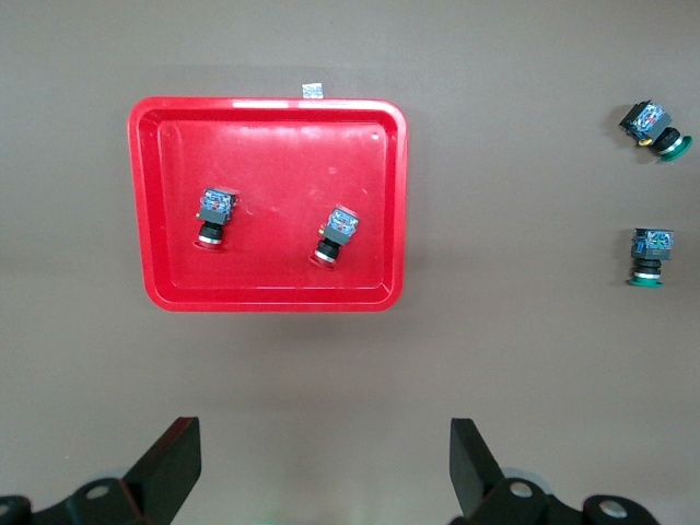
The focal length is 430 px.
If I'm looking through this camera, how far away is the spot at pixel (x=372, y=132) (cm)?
53.2
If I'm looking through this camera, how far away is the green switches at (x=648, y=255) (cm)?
55.6
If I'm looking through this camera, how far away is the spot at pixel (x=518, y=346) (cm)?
60.6
